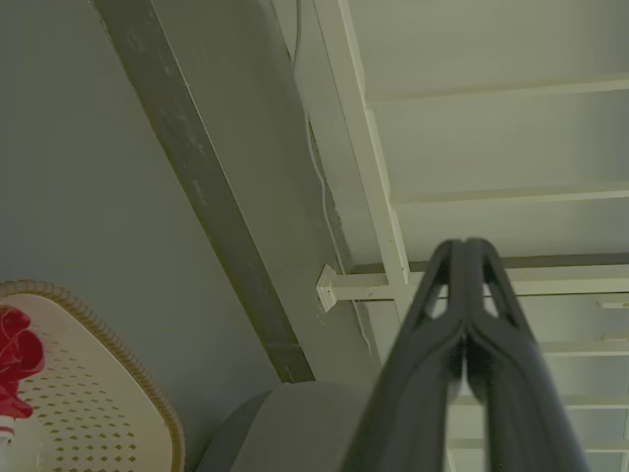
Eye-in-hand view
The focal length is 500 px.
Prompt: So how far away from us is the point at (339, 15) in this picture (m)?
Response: 0.705 metres.

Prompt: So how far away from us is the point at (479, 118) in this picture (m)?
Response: 0.989 metres.

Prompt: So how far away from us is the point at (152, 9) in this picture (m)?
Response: 0.645 metres.

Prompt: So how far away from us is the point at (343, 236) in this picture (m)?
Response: 1.173 metres.

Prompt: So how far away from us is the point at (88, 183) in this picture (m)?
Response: 0.648 metres.

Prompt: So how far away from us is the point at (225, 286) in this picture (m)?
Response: 0.880 metres.

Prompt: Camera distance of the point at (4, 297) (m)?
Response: 0.415 metres.

